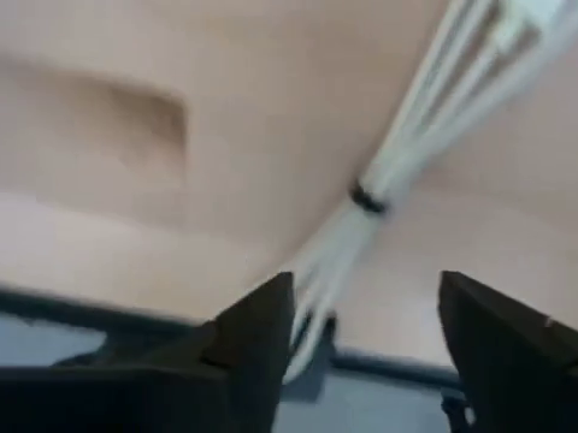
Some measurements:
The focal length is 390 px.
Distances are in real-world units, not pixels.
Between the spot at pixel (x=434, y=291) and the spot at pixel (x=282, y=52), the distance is 131 mm.
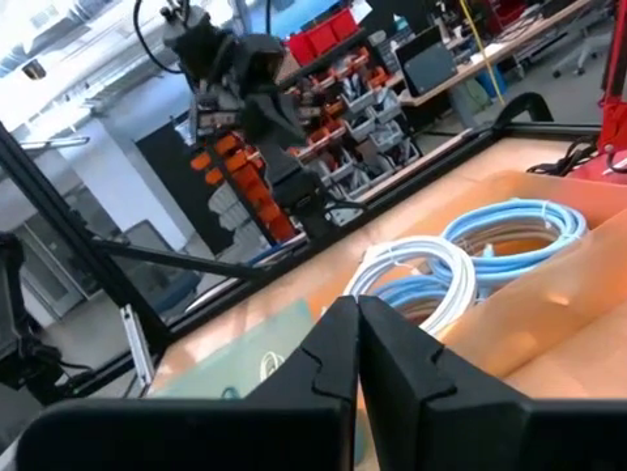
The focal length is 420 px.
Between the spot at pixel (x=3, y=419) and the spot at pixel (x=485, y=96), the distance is 3646 mm.
